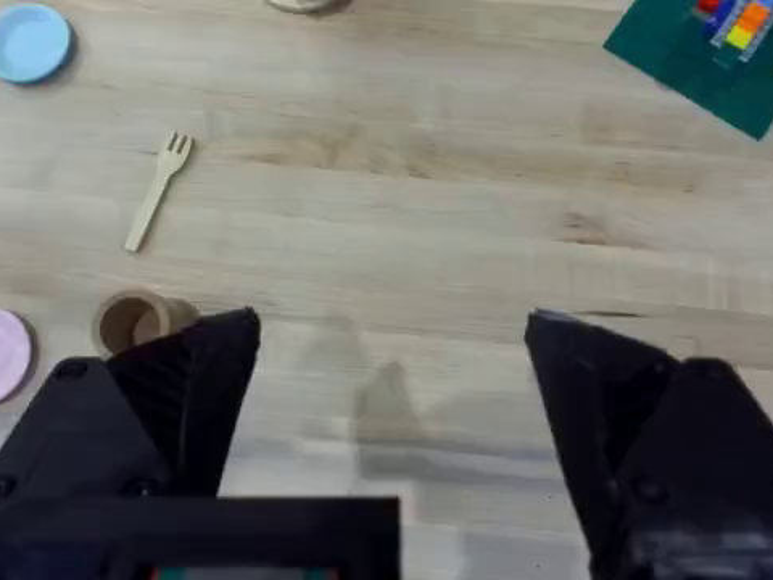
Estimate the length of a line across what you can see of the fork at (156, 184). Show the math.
Actual size ≈ 10.9 cm
Edges: (124, 246), (183, 136)
Size in pixels = √((183 − 124)² + (246 − 136)²) = 125 px
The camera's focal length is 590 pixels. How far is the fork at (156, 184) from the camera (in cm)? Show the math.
Depth = focal length × actual size ÷ size in pixels = 590 × 10.9 ÷ 125 = 51.4 cm
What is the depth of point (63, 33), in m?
0.532
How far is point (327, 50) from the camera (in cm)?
53.5
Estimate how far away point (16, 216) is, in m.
0.505
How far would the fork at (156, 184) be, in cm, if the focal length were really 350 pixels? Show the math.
Depth = focal length × actual size ÷ size in pixels = 350 × 10.9 ÷ 125 = 30.5 cm
